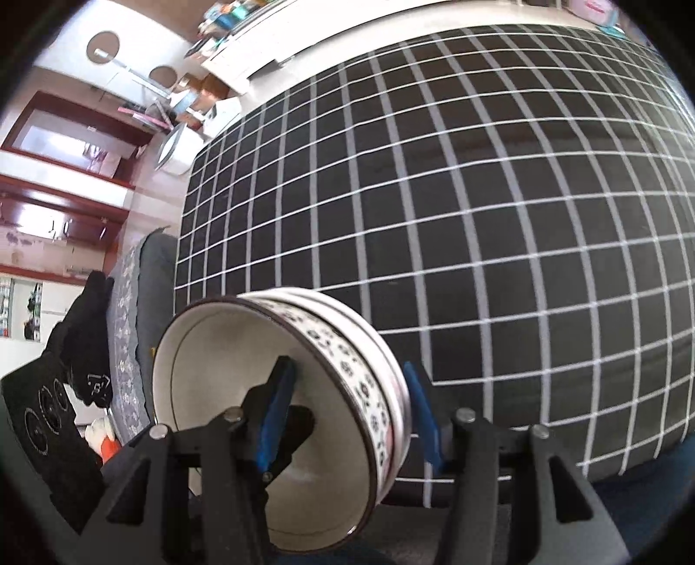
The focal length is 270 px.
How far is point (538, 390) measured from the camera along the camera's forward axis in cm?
16.1

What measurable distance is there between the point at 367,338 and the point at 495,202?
17.9 cm

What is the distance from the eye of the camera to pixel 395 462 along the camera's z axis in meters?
0.091

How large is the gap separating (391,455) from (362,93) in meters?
0.372

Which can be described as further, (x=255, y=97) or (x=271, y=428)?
(x=255, y=97)

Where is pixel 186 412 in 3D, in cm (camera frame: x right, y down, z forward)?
(-9.6, 7.0, 12.5)

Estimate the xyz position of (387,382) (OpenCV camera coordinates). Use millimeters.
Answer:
(15, 33, 96)

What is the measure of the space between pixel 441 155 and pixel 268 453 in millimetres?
265

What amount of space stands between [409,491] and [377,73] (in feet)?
1.607

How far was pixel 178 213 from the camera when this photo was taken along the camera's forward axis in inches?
51.72

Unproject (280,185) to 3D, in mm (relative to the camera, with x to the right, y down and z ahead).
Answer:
(-86, -137, 308)

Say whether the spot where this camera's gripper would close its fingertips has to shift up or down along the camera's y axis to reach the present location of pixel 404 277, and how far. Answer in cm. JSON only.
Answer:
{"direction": "up", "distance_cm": 5.1}

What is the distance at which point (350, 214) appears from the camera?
258 millimetres

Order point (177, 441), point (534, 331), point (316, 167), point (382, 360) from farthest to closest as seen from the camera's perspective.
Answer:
point (316, 167) > point (534, 331) > point (382, 360) > point (177, 441)

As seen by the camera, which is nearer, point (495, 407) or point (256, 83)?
point (495, 407)

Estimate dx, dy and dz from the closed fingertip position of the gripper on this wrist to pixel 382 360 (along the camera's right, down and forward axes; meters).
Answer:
(0.012, -0.011, -0.027)

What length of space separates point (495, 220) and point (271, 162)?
0.953 feet

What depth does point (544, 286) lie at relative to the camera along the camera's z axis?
0.171 metres

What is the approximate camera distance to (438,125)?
8.85 inches

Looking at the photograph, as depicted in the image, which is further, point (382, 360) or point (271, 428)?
point (382, 360)

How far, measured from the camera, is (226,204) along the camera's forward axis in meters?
0.356

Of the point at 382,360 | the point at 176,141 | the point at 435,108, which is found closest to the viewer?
the point at 382,360

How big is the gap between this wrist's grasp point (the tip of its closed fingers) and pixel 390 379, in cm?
3.4

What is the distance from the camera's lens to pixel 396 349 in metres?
0.221

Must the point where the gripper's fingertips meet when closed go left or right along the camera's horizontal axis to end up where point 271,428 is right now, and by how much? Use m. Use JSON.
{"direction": "left", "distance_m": 0.027}

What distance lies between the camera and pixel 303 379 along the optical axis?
12.7cm

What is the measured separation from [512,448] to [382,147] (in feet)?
0.917
